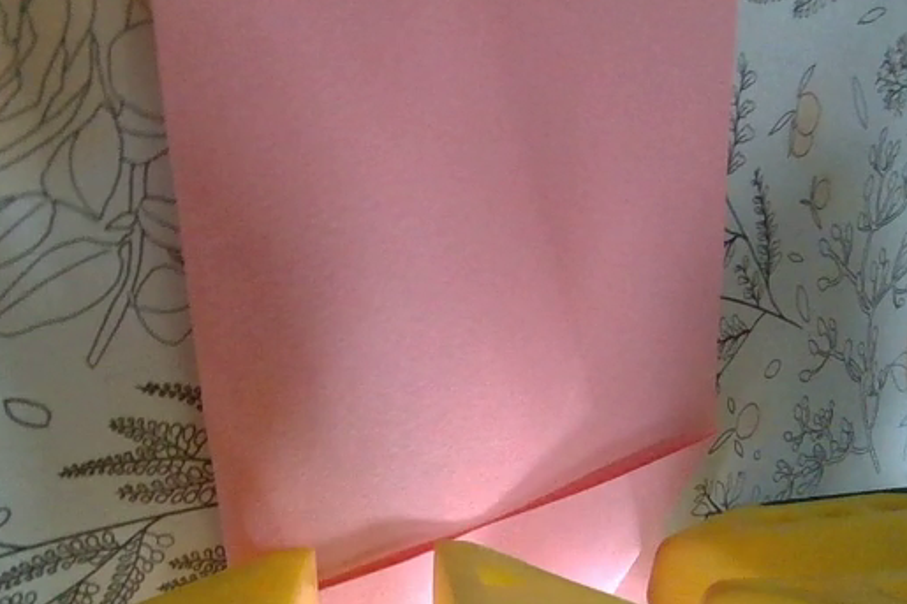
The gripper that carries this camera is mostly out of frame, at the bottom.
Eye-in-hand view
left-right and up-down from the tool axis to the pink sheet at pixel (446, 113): right by 1.0 centimetres, up by 5.7 centimetres
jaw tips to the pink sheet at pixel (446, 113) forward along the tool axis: 2.9 centimetres
